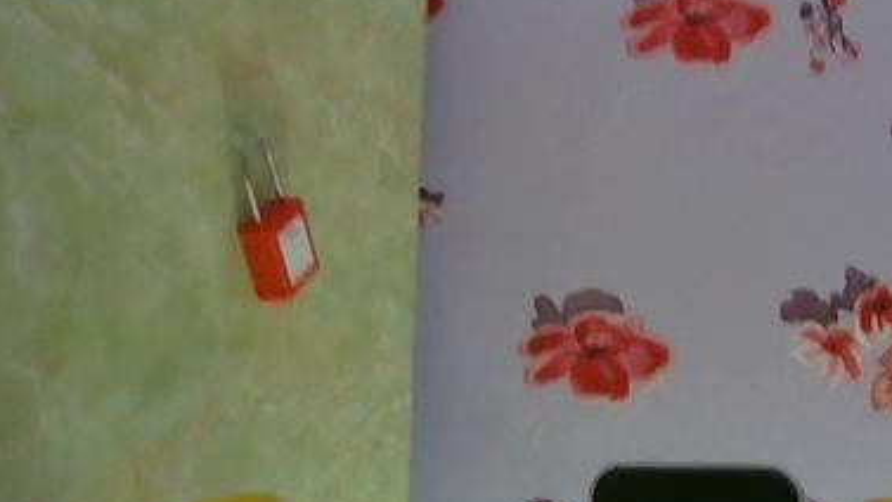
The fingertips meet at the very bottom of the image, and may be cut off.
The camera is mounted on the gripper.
the red padlock seen at (275, 247) axial distance ahead of gripper: 34.2 cm
the red padlock seen at (275, 247) left-right relation to gripper: left
